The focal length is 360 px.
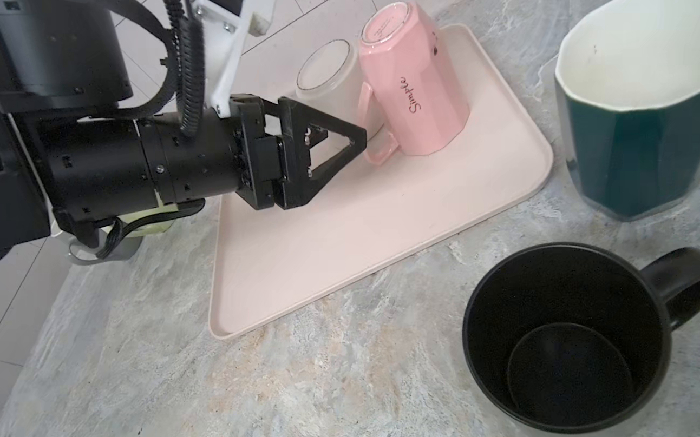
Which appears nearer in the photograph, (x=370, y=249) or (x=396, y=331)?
(x=396, y=331)

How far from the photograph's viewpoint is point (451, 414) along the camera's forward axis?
0.803 ft

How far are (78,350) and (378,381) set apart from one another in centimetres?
53.0

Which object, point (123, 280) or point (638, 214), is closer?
point (638, 214)

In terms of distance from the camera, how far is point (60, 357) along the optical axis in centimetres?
58.8

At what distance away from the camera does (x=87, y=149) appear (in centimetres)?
22.5

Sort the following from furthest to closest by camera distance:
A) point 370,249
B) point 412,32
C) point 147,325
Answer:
point 147,325 > point 370,249 > point 412,32

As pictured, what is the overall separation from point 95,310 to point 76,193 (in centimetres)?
48.1

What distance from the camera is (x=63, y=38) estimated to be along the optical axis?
202mm

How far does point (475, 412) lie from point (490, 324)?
0.079 meters

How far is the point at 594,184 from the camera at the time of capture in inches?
8.93

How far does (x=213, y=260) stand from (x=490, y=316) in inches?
15.64

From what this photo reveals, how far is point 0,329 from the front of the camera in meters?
0.700

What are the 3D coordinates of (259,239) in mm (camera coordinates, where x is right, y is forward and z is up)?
(-113, 462, -27)

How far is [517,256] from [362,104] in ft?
0.748

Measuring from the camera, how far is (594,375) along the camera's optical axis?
0.681 ft

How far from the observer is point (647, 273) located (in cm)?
15.7

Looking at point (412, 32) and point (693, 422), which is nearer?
point (693, 422)

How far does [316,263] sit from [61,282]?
0.718 metres

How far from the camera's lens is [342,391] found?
0.977 ft

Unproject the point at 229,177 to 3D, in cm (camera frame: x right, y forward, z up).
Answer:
(-8.6, 26.8, 2.6)

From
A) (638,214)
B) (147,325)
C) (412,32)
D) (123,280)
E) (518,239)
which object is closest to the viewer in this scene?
(638,214)

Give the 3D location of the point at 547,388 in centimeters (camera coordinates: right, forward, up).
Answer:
(12.6, 21.7, -10.1)
